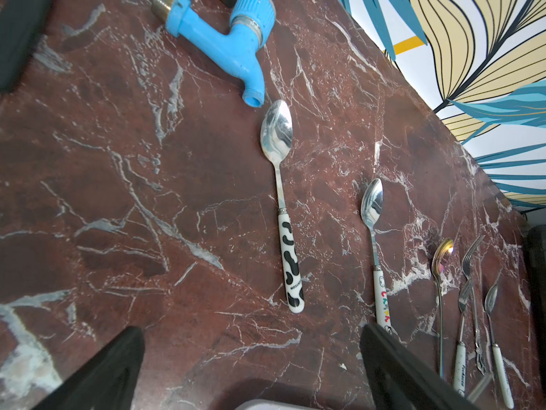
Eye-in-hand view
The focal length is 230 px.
| the surface at x=382, y=382 z-depth | 87 millimetres |
| the surface at x=183, y=65 z-depth | 189 millimetres |
| the surface at x=361, y=367 z-depth | 255 millimetres |
| the surface at x=254, y=392 z-depth | 185 millimetres |
| the surface at x=520, y=194 z-depth | 613 millimetres |
| the surface at x=268, y=44 z-depth | 246 millimetres |
